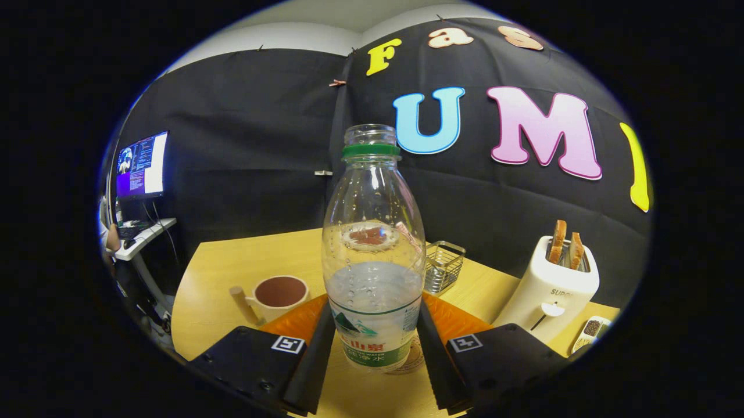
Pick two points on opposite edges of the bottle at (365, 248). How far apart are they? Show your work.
Actual size ≈ 5.7 cm
Edge pixels: (322, 248), (425, 248)
Apparent size = 425 − 322 = 103 px
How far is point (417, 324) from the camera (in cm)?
11.6
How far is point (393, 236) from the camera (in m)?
0.094
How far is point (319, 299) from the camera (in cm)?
13.0
